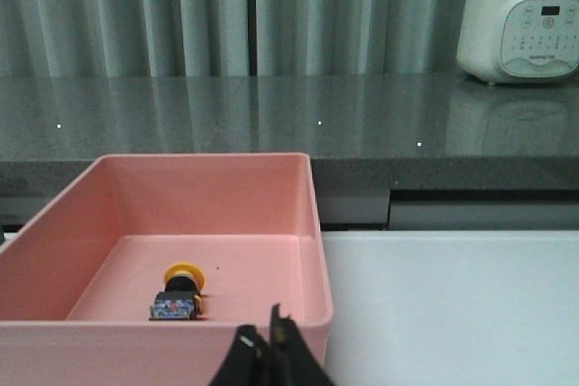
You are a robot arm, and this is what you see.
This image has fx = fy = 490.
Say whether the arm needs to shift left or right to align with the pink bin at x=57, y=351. left
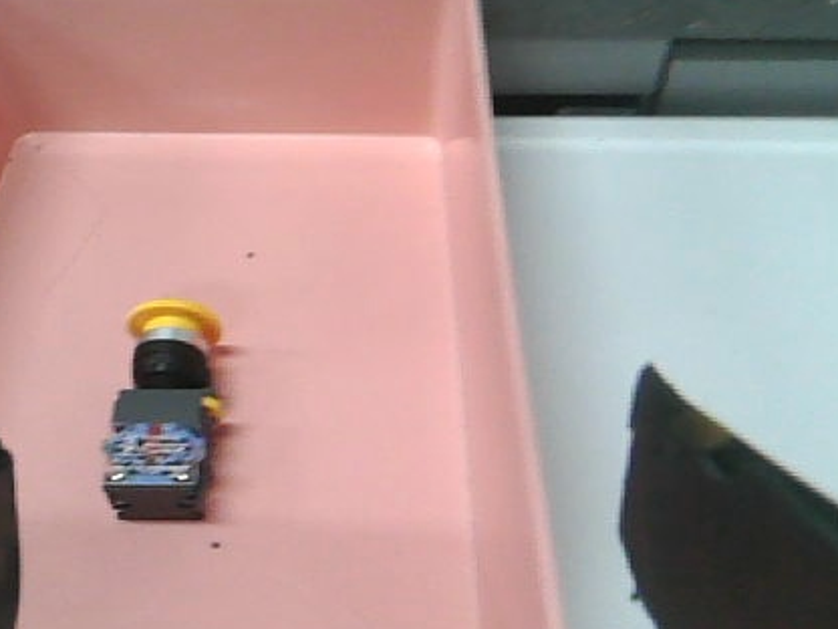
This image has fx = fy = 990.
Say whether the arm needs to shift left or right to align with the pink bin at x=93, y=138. left
